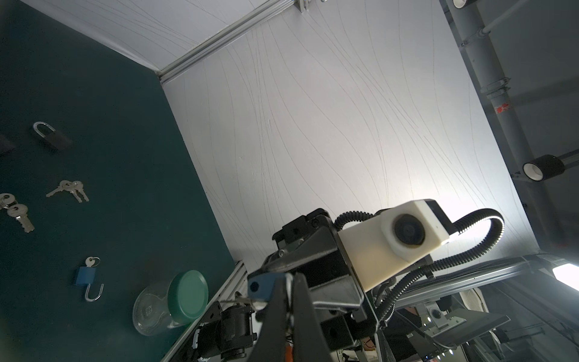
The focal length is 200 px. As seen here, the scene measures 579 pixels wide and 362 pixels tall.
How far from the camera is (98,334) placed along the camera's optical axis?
0.323m

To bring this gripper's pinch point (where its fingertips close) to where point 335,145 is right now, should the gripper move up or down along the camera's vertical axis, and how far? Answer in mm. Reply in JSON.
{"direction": "up", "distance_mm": 141}

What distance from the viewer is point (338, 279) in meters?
0.148

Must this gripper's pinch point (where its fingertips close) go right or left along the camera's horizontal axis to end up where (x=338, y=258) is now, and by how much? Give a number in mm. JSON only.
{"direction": "right", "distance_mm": 43}

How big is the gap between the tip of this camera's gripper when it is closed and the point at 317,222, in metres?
0.097

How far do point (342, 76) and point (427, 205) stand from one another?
25.15 inches

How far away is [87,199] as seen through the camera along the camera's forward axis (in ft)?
1.241

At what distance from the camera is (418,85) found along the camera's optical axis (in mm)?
646

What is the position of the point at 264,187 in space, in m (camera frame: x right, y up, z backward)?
(-0.077, -0.049, -0.748)

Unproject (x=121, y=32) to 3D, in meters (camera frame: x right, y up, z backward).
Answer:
(-0.458, 0.369, -0.567)

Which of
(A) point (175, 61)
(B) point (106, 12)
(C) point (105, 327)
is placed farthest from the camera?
(A) point (175, 61)

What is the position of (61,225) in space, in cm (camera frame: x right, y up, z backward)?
(-36.6, -8.0, -33.1)

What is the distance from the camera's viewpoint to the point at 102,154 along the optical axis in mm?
439

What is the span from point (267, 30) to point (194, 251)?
72.2 cm

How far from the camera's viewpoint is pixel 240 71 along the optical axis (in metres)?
0.743

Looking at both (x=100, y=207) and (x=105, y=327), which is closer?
(x=105, y=327)

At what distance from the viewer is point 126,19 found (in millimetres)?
540

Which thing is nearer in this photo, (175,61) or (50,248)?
(50,248)

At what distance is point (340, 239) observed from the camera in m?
0.184

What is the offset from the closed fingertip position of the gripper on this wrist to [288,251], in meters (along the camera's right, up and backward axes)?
(0.003, -0.019, -0.101)

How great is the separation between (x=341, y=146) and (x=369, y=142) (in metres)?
0.090

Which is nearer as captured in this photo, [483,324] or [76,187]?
[76,187]

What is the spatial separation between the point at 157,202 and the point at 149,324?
10.11 inches

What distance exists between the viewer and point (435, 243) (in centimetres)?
12.9

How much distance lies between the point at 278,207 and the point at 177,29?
0.631 meters

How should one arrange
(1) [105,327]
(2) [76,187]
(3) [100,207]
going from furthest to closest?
(3) [100,207] > (2) [76,187] > (1) [105,327]

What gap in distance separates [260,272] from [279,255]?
0.220ft
